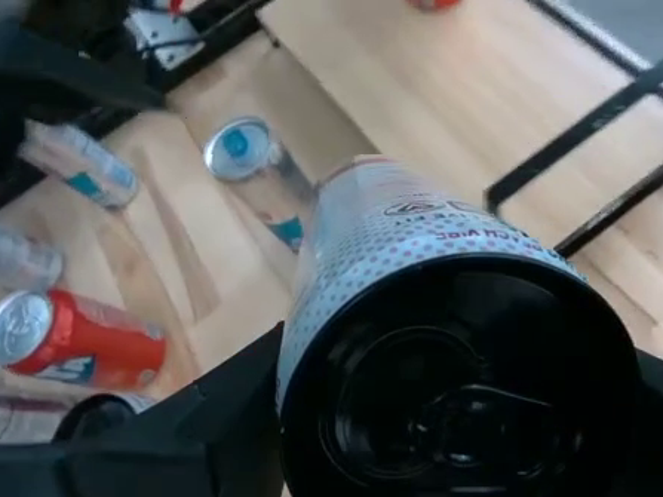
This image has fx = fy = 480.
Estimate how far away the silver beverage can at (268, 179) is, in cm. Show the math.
Real size ≈ 4.6 cm
Endpoints: (246, 203), (291, 157)
Apparent size = sqrt((291 - 246)^2 + (203 - 157)^2) = 64 px
Distance = focal length * real size / apparent size = 480 * 4.6 / 64 = 34.5 cm
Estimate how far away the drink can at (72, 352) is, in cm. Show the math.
Real size ≈ 6.3 cm
Endpoints: (67, 382), (82, 297)
Apparent size = sqrt((82 - 67)^2 + (382 - 297)^2) = 86 px
Distance = focal length * real size / apparent size = 480 * 6.3 / 86 = 35.2 cm
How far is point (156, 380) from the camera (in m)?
0.427
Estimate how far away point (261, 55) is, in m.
0.552
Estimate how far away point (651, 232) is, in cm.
38.3
